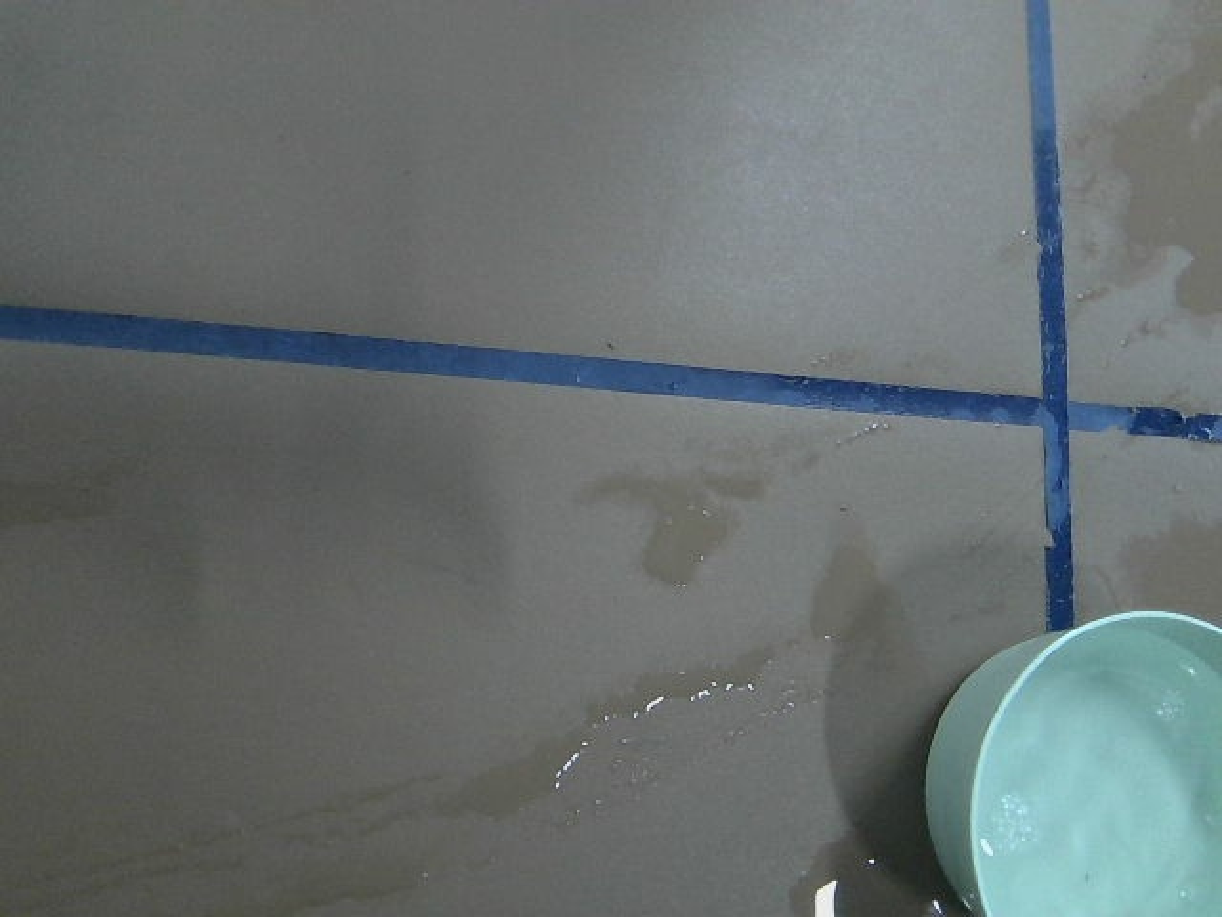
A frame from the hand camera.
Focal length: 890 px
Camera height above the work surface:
27 cm
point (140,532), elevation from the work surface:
0 cm
